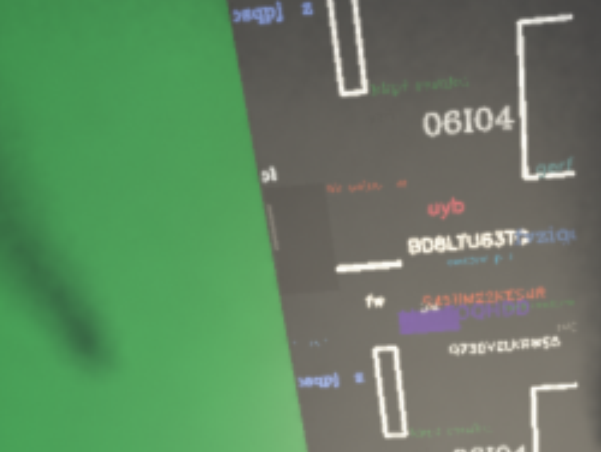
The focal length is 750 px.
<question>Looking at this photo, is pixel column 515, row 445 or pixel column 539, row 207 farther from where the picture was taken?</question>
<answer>pixel column 515, row 445</answer>
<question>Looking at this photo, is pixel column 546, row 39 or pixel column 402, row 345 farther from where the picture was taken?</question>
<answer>pixel column 402, row 345</answer>
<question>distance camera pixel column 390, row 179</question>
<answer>5.2 in</answer>
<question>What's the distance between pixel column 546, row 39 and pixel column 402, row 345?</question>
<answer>2.5 in</answer>
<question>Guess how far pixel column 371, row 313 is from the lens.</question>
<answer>5.7 in</answer>
